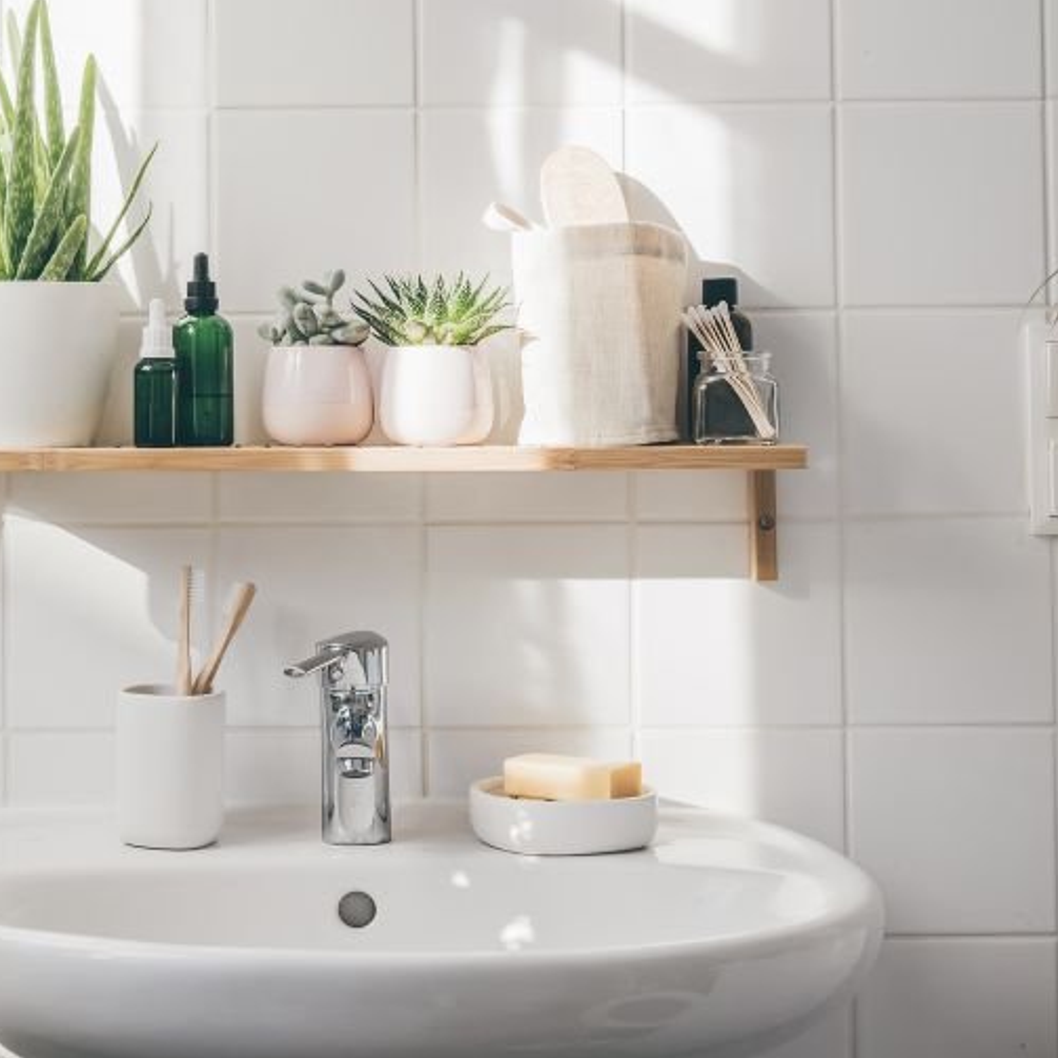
Query: What's the camera depth reading for the toothbrush holder, in metres? Number only.
Result: 1.54
Query: Tell me the distance from the viewpoint to the surface at (991, 32). Give it in metres. Number only.
Result: 1.65
Query: Is distance camera to the green glass dropper bottle located at (205, 367) smaller than 3 m? Return a boolean.
Result: True
Query: Distance of the white fabric storage basket located at (598, 333) relative to the toothbrush holder located at (169, 768), in metres? Number only.
Result: 0.40
Query: Tell me the distance from the camera to the white soap dish. Give it in metres. Number only.
Result: 1.52
Query: For this image, determine the depth of the surface at (17, 173). Give it in metres. Number only.
Result: 1.59
